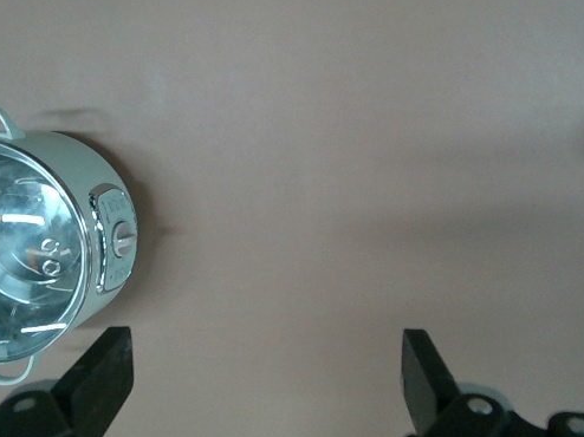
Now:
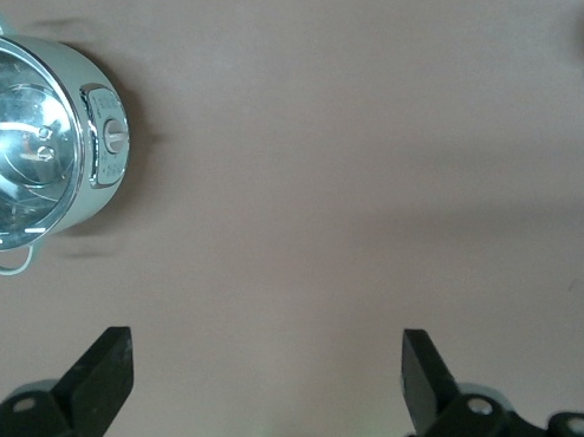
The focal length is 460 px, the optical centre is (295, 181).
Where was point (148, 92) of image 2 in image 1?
[157, 184]
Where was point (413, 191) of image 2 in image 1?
[430, 290]
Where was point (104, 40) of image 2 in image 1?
[114, 131]
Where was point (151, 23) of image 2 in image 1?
[163, 114]
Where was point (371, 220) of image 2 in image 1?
[387, 318]
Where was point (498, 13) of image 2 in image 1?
[519, 113]
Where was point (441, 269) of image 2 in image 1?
[459, 371]
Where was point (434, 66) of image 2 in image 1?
[453, 164]
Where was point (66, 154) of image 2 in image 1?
[72, 253]
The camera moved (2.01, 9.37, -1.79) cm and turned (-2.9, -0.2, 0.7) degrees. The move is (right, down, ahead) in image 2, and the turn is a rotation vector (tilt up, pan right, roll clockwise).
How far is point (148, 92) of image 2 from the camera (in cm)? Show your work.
Match in image 1: (157, 184)
Lens distortion: small
Without the rotation = (157, 184) rotated by (2.9, 0.2, -0.7) degrees = (159, 162)
Disparity in y = 162 - 92 = 70 px
Pixels from centre = 162 - 181 = -19 px
Depth = (focal length · move down - pixels from centre · move ahead) / disparity = (460 · 9.37 - (-19) · (-1.79)) / 70 = (4310.2 - 34.01) / 70 = 4276.19 / 70 = 61.1 cm
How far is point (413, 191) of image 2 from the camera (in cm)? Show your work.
Match in image 1: (430, 290)
Lens distortion: small
Without the rotation = (430, 290) rotated by (2.9, 0.2, -0.7) degrees = (431, 264)
Disparity in y = 264 - 191 = 73 px
Pixels from centre = 264 - 181 = 83 px
Depth = (focal length · move down - pixels from centre · move ahead) / disparity = (460 · 9.37 - 83 · (-1.79)) / 73 = (4310.2 - (-148.57)) / 73 = 4458.77 / 73 = 61.1 cm
